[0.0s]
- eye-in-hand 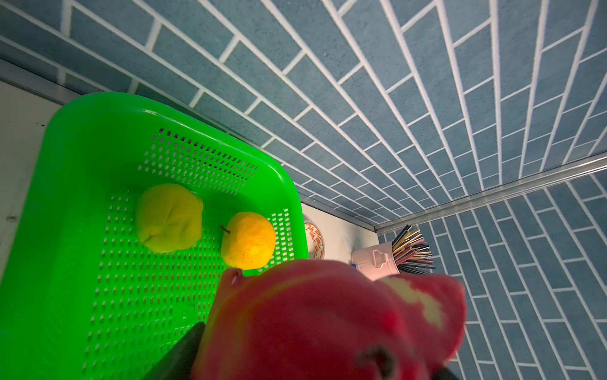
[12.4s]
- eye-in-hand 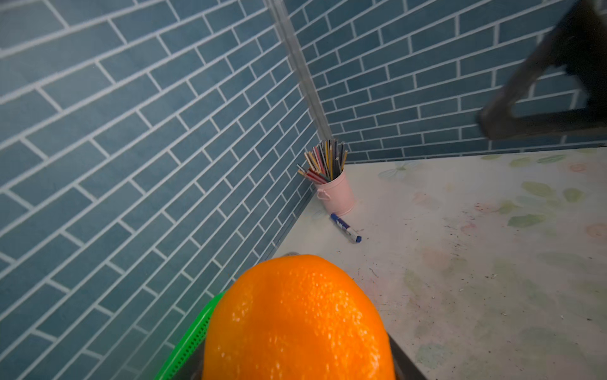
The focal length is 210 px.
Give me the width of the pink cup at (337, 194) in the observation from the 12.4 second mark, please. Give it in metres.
0.089 m

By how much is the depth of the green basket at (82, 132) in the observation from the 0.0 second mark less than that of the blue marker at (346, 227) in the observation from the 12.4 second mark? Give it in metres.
0.394 m

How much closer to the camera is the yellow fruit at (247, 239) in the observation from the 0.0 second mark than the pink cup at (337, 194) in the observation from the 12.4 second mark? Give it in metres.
0.308 m

